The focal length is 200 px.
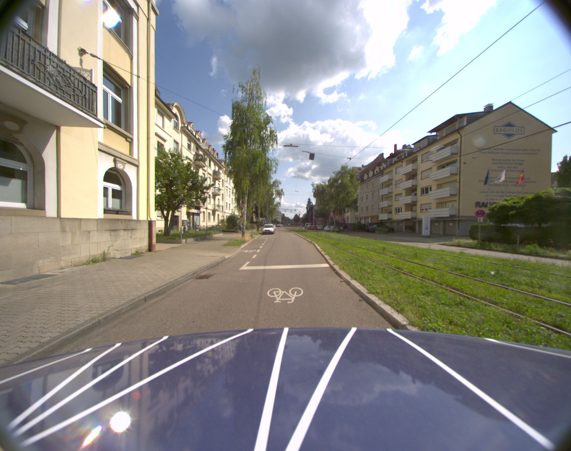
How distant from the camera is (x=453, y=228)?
28.6 metres

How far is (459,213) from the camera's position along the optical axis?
2717 cm

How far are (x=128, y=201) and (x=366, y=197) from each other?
5624cm

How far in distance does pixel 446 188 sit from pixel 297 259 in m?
29.7

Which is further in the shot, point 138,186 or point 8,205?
point 138,186

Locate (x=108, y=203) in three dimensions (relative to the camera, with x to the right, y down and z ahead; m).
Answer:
(-7.10, -0.95, 7.98)

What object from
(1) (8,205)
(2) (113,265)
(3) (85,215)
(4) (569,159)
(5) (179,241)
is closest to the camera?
(1) (8,205)

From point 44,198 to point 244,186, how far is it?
1190 cm

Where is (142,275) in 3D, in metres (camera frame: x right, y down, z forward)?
(-4.44, 1.47, 6.18)

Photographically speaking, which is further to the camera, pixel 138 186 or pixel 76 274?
pixel 138 186

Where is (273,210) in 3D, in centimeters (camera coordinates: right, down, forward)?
(-475, -606, 7153)

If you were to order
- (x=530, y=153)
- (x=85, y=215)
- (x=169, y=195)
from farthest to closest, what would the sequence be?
1. (x=530, y=153)
2. (x=169, y=195)
3. (x=85, y=215)

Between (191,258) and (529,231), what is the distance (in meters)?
23.1

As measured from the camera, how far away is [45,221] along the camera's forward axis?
5.58 m

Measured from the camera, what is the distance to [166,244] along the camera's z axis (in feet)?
43.7

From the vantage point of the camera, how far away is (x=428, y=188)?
35.0 m

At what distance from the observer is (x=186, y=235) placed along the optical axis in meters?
17.6

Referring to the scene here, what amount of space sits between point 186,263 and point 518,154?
41.4 meters

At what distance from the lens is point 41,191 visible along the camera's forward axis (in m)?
5.46

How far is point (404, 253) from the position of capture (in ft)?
37.4

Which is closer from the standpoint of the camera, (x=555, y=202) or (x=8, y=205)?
(x=8, y=205)

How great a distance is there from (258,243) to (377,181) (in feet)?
141

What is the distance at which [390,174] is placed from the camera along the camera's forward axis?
42866 millimetres
